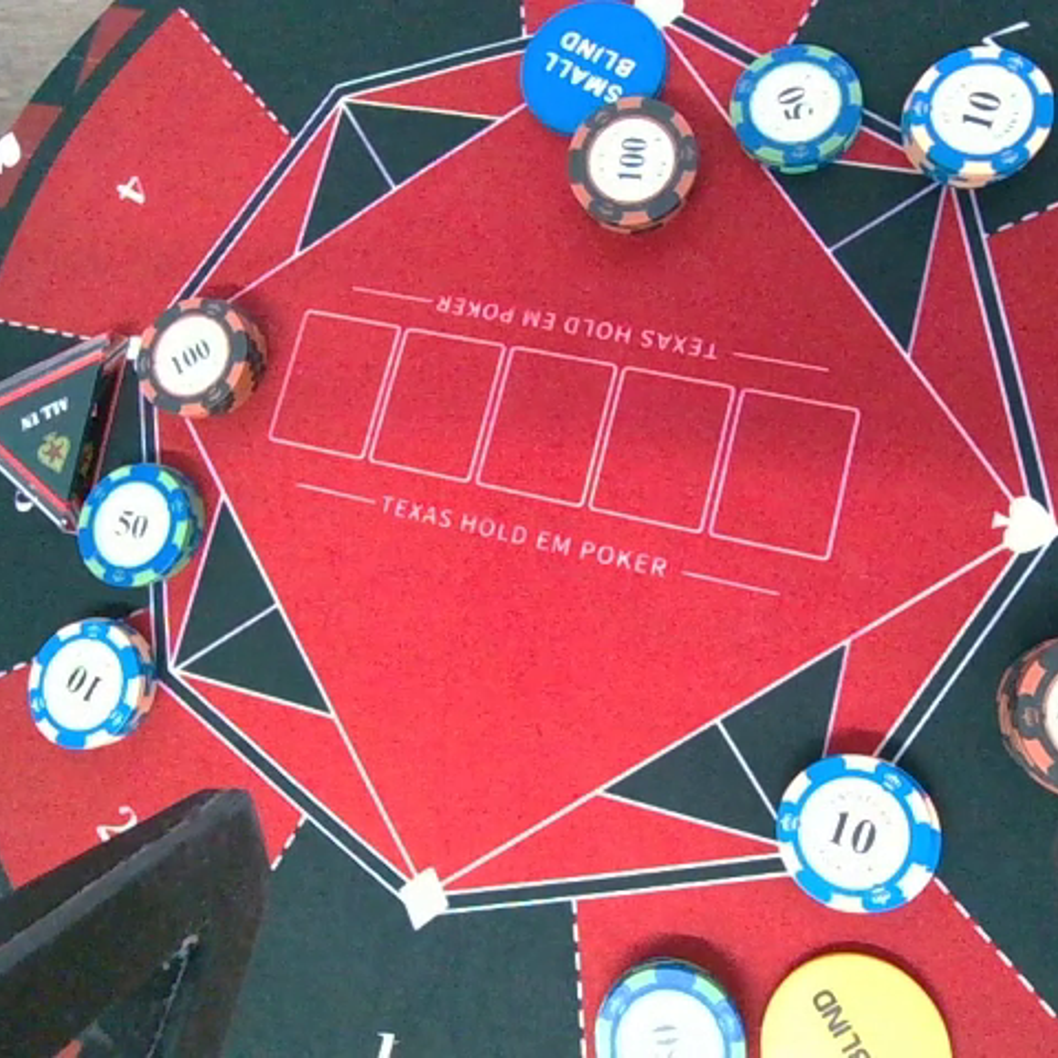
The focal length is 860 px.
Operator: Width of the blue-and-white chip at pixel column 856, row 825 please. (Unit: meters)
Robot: roughly 0.042 m
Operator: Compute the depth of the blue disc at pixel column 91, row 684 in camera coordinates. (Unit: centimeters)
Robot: roughly 26.8 cm
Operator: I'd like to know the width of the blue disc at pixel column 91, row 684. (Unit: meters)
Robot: roughly 0.042 m
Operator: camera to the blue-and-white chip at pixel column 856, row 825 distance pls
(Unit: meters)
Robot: roughly 0.225 m
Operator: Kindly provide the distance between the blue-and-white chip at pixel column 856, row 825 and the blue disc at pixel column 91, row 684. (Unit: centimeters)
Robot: roughly 23.5 cm
